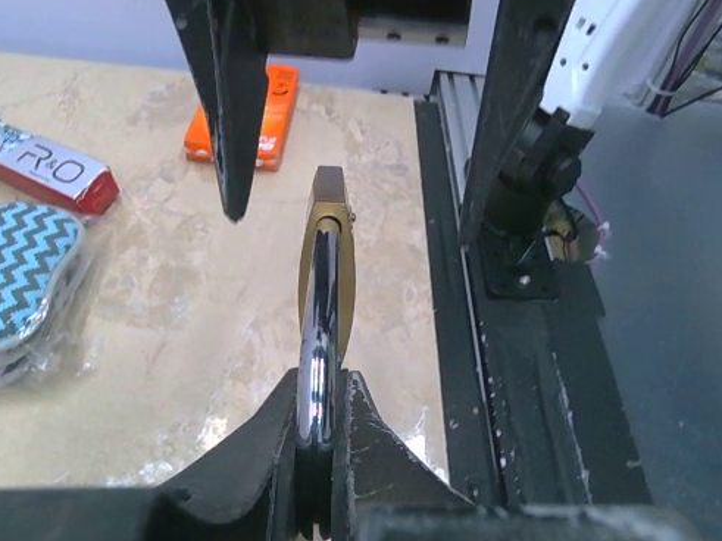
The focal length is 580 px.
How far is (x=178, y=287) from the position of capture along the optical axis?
505 mm

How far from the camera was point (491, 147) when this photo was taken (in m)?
0.197

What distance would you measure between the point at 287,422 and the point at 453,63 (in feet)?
2.488

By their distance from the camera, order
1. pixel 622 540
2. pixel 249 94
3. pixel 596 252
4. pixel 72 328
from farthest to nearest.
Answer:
pixel 596 252 > pixel 72 328 > pixel 249 94 > pixel 622 540

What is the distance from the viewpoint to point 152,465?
0.399 m

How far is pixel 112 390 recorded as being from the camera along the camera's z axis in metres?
0.433

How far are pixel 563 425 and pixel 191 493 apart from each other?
1.427 feet

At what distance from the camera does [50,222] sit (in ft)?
1.522

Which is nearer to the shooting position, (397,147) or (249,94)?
(249,94)

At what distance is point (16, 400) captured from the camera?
417mm

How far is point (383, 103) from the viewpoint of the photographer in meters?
0.738

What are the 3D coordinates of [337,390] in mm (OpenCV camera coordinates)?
(-5, 25, 120)

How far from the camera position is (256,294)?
20.10 inches

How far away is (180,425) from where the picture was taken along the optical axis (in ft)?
1.380

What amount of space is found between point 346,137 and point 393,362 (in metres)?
0.311

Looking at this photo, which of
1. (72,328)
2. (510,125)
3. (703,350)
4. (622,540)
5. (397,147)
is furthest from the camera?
(397,147)

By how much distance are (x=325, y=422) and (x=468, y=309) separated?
435mm

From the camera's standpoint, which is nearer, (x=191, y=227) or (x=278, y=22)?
(x=278, y=22)

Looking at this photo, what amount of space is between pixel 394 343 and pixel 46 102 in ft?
1.623

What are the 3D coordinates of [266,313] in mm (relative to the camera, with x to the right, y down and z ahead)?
(-82, 38, 498)

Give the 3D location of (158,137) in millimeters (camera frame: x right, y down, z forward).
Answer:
(-226, -148, 638)

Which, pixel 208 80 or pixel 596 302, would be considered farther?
pixel 596 302

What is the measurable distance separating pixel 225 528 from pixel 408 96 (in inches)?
31.35
